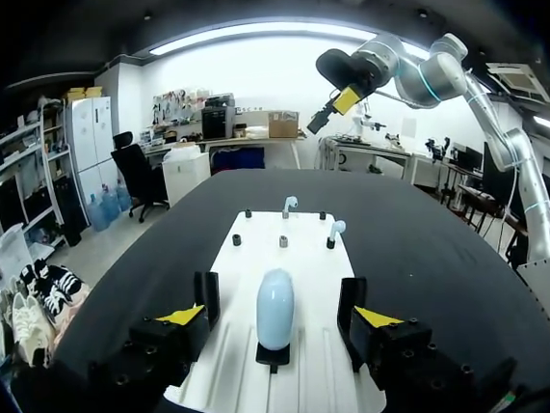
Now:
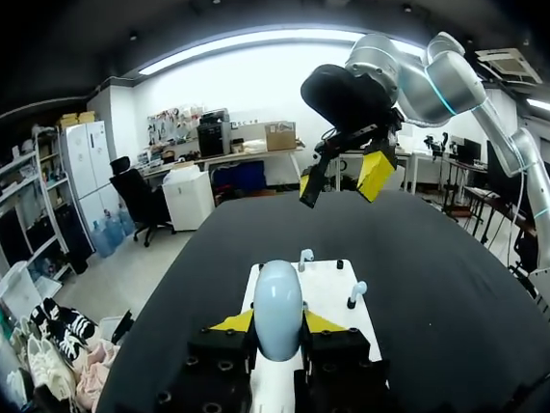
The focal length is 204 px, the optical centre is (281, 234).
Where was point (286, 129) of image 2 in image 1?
[289, 118]
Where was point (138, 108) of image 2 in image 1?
[145, 87]
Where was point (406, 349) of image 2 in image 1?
[386, 291]
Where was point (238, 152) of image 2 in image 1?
[240, 137]
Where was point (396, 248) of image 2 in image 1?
[380, 214]
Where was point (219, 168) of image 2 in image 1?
[219, 151]
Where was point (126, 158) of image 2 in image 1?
[129, 133]
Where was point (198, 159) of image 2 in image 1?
[200, 141]
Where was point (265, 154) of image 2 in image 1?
[266, 141]
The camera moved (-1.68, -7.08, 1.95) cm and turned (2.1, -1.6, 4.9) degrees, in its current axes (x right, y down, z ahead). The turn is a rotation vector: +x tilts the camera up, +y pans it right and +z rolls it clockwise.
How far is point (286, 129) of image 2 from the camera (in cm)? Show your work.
Match in image 1: (289, 118)
Lens distortion: too large to triangulate
Depth ~ 216.9 cm
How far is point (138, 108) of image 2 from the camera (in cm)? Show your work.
Match in image 1: (145, 87)
Lens distortion: too large to triangulate
Depth ~ 242.4 cm
